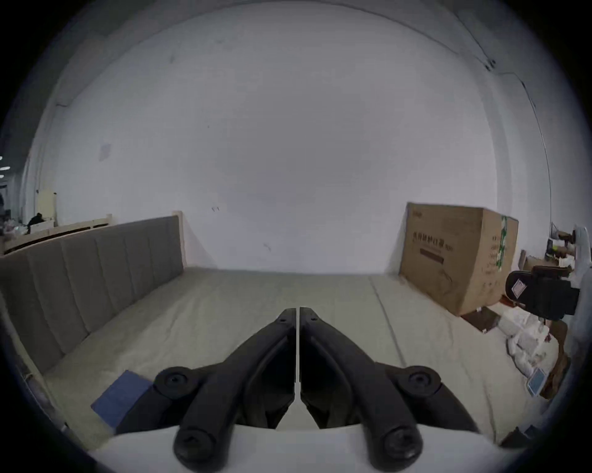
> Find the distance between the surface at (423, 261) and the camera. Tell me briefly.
The surface at (423, 261) is at a depth of 0.852 m.
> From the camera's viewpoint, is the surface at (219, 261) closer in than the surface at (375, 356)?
No.
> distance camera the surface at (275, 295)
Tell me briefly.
The scene depth at the surface at (275, 295) is 0.793 m.
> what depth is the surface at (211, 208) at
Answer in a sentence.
Measured from the camera, the surface at (211, 208) is 1.009 m away.
